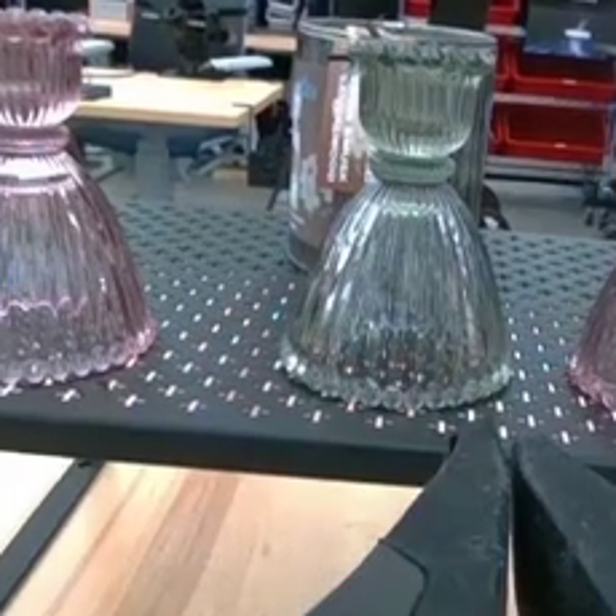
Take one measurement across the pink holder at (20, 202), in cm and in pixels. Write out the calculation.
Actual size ≈ 9.3 cm
Edge pixels: (24, 384), (57, 13)
Apparent size = √((57 - 24)² + (384 - 13)²) = 372 px
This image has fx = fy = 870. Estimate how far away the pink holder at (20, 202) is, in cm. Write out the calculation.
Distance = focal length × actual size / apparent size = 870 × 9.3 / 372 = 21.8 cm
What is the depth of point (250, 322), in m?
0.275
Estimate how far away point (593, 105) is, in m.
4.196
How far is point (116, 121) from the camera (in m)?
1.884
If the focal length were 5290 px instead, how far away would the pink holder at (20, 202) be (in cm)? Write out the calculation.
Distance = focal length × actual size / apparent size = 5290 × 9.3 / 372 = 132.3 cm
